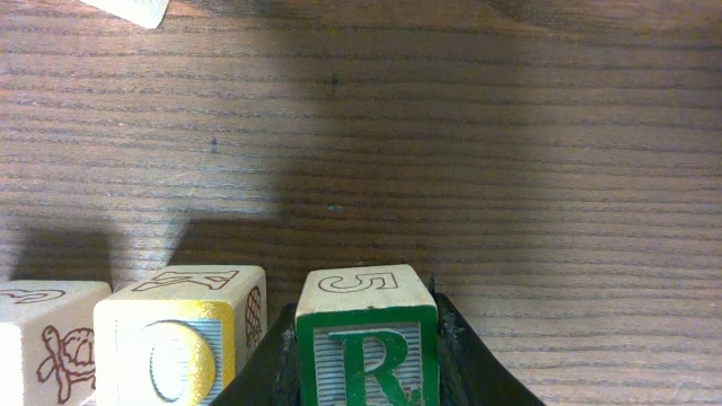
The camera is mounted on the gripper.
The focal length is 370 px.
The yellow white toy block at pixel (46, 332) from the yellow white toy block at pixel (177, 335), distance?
~3.4 cm
